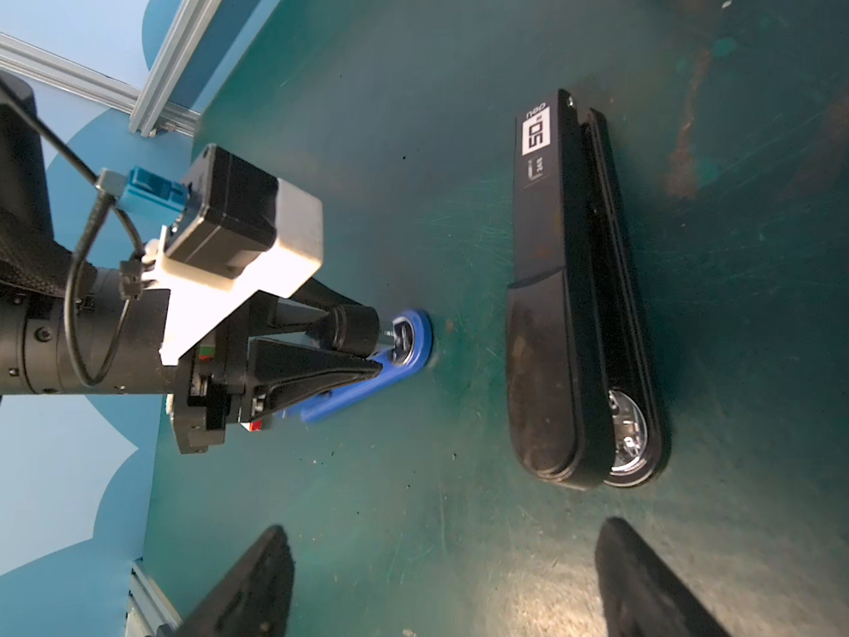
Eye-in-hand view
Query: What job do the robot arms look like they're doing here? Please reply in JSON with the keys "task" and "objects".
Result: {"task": "handling staplers on a table", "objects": ["black stapler", "blue stapler"]}
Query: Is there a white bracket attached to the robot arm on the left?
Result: Yes, there is.
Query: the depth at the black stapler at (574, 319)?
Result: about 5.6 in
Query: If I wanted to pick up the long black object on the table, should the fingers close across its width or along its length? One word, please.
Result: Width
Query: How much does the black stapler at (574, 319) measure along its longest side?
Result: about 5.5 in
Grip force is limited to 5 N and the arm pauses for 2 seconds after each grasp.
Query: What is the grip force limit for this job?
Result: 5 N
